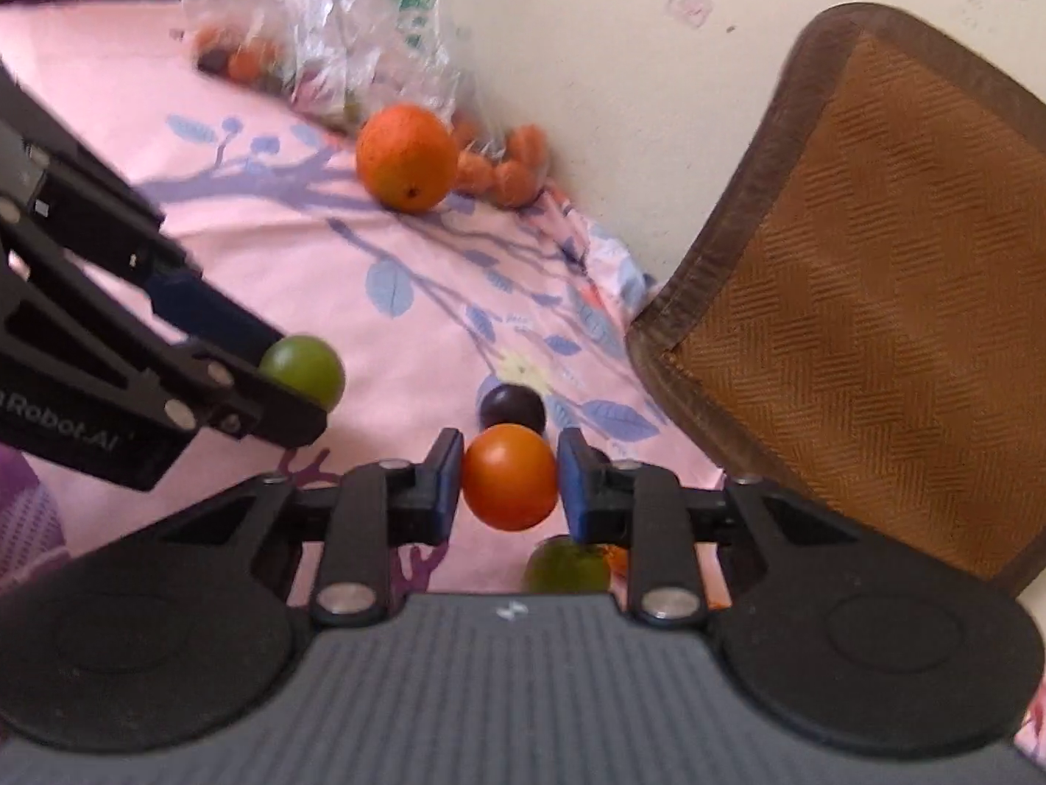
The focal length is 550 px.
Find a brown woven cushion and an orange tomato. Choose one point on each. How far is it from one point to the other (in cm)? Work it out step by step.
Brown woven cushion: at (882, 322), depth ≈ 30.4 cm
Orange tomato: at (510, 468), depth ≈ 13.1 cm
Difference in the image plane ≈ 25.1 cm
Depth difference = 30.4 − 13.1 = 17.3 cm
Distance = √(difference in the image plane² + depth difference²) = √(25.1² + 17.3²) = 30.5 cm
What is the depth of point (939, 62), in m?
0.250
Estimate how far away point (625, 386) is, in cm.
31.5
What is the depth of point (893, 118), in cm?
27.9
